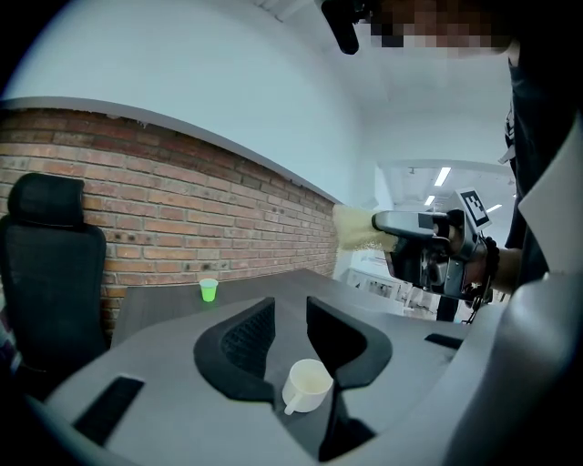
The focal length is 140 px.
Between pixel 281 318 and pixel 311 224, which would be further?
pixel 311 224

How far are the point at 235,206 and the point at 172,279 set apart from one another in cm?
49.6

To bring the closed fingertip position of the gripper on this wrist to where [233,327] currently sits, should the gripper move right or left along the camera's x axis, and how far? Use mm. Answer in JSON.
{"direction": "left", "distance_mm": 37}

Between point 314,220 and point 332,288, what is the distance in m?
0.64

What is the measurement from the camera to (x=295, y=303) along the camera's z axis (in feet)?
2.09

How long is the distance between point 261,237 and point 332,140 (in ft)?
3.54

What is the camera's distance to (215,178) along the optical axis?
0.62 m

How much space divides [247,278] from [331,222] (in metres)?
1.10

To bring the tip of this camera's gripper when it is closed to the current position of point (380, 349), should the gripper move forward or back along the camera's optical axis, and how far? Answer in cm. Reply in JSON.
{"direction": "back", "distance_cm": 6.9}

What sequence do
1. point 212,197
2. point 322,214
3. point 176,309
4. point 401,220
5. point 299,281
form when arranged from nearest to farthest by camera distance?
1. point 401,220
2. point 176,309
3. point 212,197
4. point 299,281
5. point 322,214

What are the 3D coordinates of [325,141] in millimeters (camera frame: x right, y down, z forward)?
(287, -792, 1044)

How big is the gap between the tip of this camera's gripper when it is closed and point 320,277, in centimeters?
104.8

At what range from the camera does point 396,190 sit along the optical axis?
3.51 meters

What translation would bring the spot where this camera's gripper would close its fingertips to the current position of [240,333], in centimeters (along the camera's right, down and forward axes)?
(-3.5, 0.0, -4.8)

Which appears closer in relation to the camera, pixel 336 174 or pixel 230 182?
pixel 230 182

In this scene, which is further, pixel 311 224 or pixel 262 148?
pixel 311 224

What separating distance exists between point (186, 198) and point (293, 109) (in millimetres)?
859

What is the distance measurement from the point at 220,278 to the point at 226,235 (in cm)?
25.1

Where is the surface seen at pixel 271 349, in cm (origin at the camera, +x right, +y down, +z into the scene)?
(-6.4, 34.7, 34.2)

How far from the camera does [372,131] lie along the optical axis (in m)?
1.64

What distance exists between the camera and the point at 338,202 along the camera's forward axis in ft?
4.55

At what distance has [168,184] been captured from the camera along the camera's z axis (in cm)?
46.8

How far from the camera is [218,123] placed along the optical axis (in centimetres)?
46.1

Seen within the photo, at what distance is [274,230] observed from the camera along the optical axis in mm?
954

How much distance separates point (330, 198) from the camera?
1299 mm

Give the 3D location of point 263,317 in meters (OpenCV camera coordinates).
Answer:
(-0.019, 0.055, 0.081)

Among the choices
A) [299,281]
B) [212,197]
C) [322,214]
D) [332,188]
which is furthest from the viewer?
[322,214]
